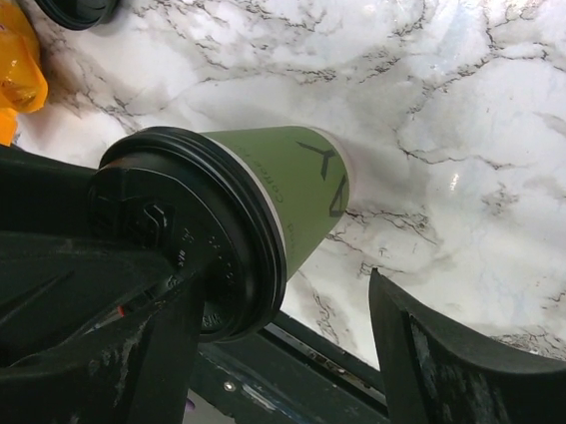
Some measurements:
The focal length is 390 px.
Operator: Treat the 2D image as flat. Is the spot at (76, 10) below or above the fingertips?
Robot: above
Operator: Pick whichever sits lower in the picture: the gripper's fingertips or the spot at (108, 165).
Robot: the gripper's fingertips
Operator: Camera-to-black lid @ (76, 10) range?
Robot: 291 mm
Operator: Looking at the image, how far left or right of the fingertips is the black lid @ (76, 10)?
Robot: 162 mm left
